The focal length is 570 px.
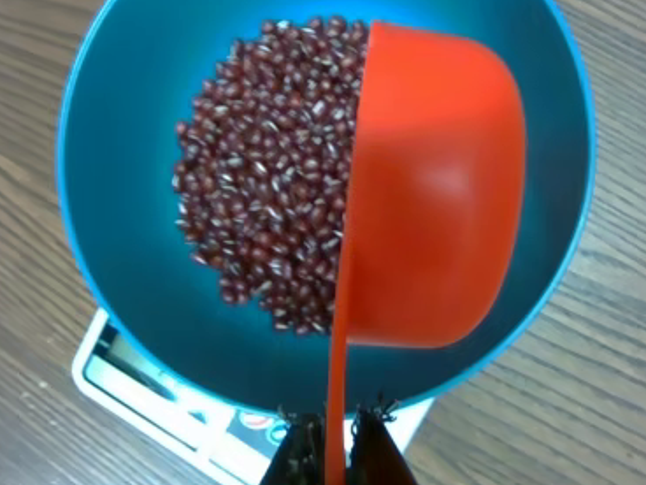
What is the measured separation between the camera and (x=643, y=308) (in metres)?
0.251

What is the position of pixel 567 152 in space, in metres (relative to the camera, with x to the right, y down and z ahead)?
(0.075, -0.028, 0.170)

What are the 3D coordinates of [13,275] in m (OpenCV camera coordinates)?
(-0.159, 0.017, 0.300)

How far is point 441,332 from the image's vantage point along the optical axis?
0.381ft

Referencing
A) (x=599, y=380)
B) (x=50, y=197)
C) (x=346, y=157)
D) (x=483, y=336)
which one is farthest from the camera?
(x=50, y=197)

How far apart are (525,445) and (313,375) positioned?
0.396ft

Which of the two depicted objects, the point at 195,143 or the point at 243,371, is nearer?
the point at 243,371

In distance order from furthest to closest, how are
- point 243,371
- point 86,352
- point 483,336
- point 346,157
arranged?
1. point 86,352
2. point 346,157
3. point 243,371
4. point 483,336

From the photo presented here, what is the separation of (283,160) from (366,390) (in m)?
0.091

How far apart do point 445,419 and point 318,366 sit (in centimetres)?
8.9

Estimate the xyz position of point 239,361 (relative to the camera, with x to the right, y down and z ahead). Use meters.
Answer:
(-0.028, 0.041, 0.199)

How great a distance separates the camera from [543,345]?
0.257 metres

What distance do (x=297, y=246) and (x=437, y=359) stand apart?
0.070m

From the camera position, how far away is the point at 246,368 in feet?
0.647

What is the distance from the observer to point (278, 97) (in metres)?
0.225

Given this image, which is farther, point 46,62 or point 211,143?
point 46,62

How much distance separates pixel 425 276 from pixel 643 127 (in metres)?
0.201

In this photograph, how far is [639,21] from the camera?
25.7 centimetres

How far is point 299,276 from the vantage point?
22.0 cm

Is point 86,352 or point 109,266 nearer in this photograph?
point 109,266

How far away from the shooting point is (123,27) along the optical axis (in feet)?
0.634

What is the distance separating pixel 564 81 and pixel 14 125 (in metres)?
0.270

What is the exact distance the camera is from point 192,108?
0.765 feet
